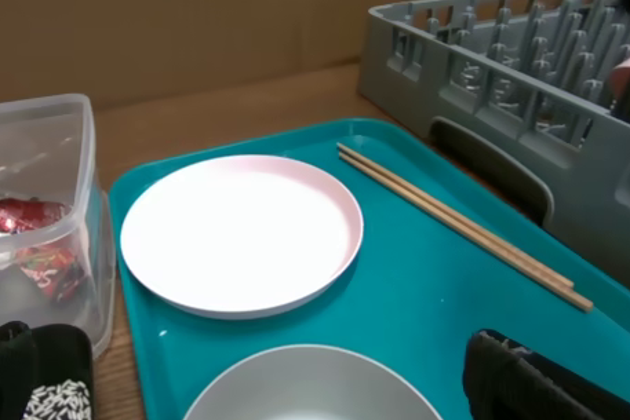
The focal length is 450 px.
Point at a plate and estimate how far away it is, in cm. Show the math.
Position in the image: (243, 229)
Edges: (122, 237), (361, 237)
Apparent size = 361 − 122 = 239 px
Physical size ≈ 18.1 cm
Distance from the camera = focal length × physical size / apparent size = 450 × 18.1 / 239 = 34.1 cm
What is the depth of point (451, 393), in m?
0.250
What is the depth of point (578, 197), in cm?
33.0
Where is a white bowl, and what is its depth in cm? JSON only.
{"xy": [303, 389], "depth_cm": 22.9}
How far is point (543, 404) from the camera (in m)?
0.071
